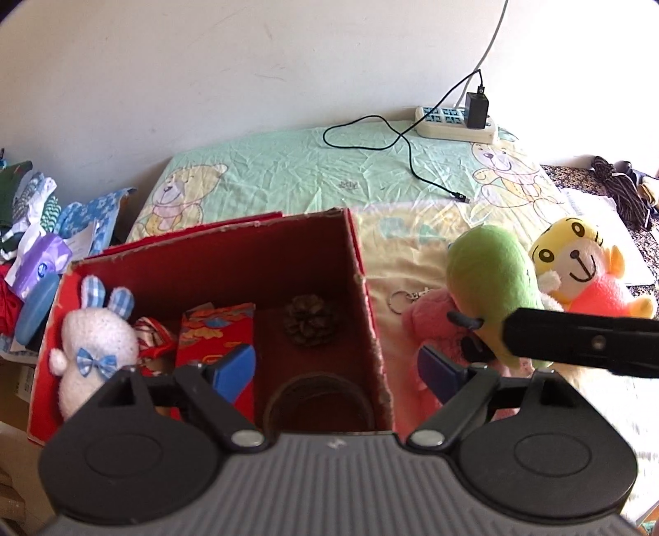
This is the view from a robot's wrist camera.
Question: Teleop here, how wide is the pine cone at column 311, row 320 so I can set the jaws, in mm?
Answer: Looks like 57 mm.

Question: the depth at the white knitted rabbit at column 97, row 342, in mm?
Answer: Around 191 mm.

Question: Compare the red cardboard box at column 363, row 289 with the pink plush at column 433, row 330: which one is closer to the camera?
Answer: The red cardboard box, by the look of it.

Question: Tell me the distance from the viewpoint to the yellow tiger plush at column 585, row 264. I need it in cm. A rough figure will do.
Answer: 25 cm, roughly.

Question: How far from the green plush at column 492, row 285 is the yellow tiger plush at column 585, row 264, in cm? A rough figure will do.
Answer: Just about 16 cm.

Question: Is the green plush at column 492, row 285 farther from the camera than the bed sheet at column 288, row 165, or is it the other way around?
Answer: Farther: the bed sheet

